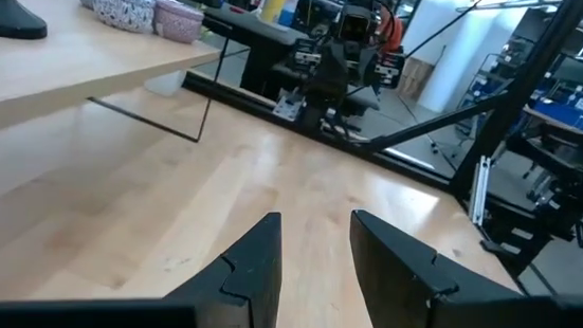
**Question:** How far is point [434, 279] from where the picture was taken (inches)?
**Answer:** 2.5 in

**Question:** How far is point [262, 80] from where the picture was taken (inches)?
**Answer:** 43.7 in

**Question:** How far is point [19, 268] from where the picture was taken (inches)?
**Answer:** 9.6 in

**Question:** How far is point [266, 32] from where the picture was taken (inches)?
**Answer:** 42.0 in

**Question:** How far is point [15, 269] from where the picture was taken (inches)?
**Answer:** 9.5 in

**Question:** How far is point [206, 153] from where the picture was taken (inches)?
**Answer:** 20.2 in

